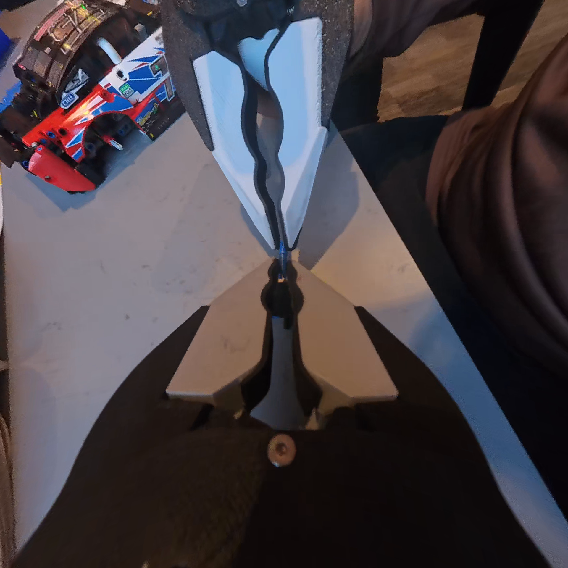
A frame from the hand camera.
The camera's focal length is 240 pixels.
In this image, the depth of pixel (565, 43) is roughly 171 millimetres.
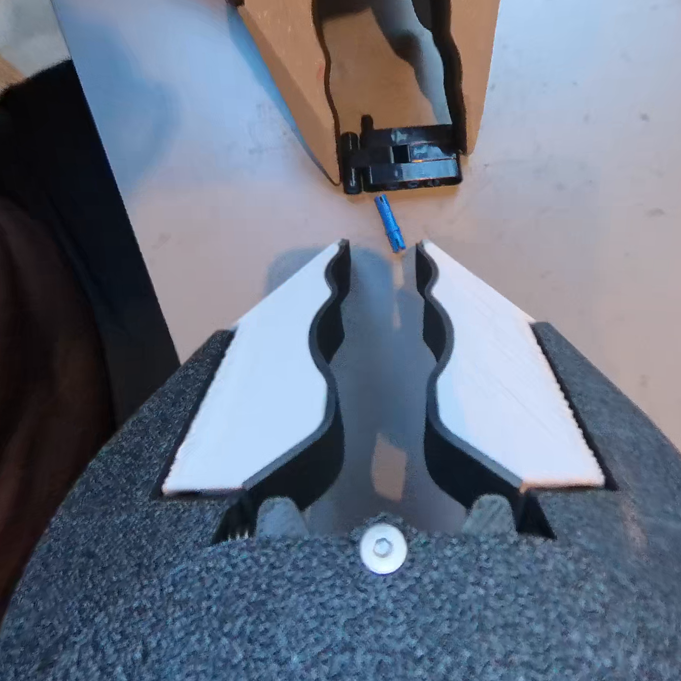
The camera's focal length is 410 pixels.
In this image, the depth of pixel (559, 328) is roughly 144 millimetres.
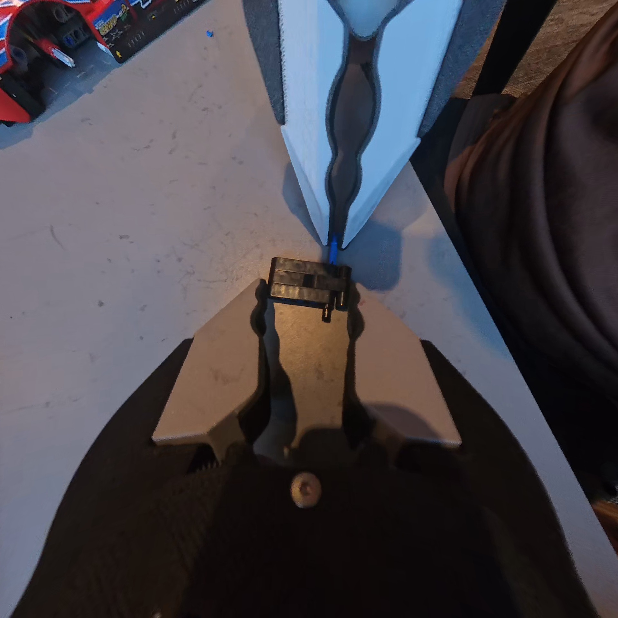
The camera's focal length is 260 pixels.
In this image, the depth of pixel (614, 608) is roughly 120 millimetres.
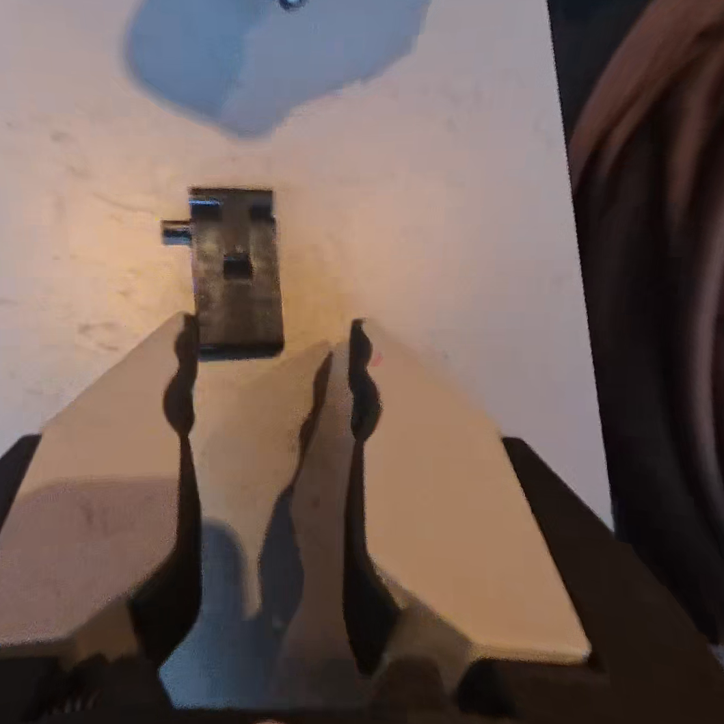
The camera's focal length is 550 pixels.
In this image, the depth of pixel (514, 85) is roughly 197 millimetres.
